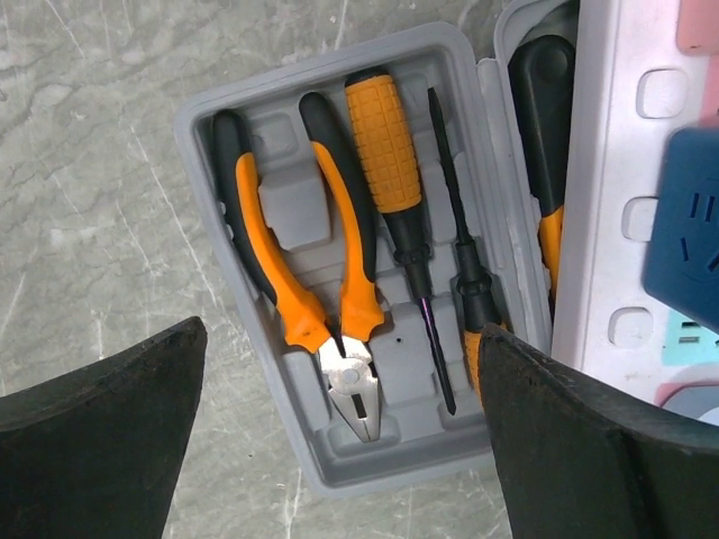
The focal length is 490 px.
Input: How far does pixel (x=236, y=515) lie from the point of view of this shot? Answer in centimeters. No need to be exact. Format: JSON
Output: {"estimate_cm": 28}
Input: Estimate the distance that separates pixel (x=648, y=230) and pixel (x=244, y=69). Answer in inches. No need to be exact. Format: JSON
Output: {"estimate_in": 7}
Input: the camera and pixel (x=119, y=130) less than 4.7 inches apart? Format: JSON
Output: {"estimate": false}
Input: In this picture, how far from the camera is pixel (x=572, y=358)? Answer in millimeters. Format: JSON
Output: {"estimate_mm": 194}
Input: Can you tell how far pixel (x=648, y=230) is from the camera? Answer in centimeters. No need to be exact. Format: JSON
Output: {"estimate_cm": 17}
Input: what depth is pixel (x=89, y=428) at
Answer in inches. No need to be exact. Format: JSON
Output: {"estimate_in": 3}
